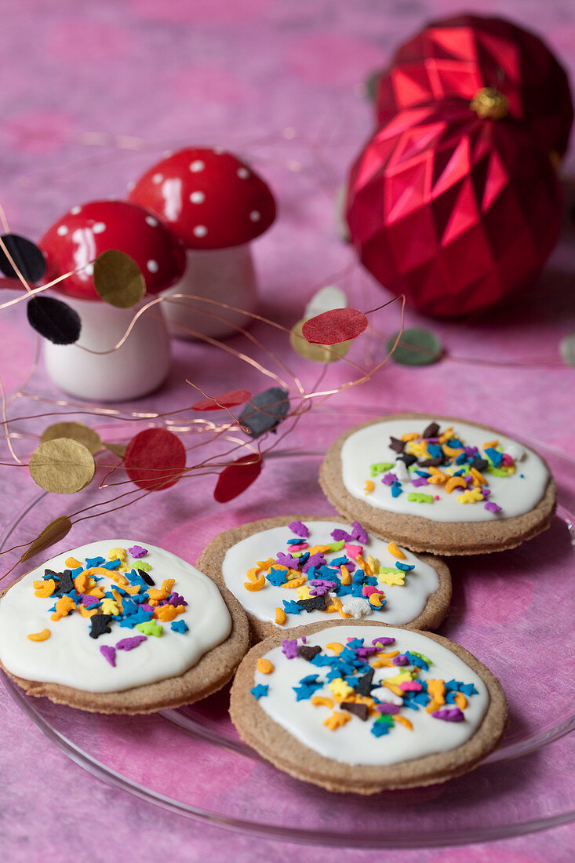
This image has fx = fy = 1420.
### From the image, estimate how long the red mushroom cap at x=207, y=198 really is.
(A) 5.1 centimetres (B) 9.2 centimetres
A

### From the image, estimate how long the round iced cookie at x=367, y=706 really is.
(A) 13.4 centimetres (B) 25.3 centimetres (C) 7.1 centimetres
C

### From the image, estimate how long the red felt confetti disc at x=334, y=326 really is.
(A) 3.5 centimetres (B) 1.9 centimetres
B

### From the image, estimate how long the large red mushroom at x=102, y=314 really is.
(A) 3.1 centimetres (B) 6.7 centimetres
B

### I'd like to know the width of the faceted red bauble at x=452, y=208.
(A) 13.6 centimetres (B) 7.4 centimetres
B

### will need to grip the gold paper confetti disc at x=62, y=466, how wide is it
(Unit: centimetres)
1.9 centimetres

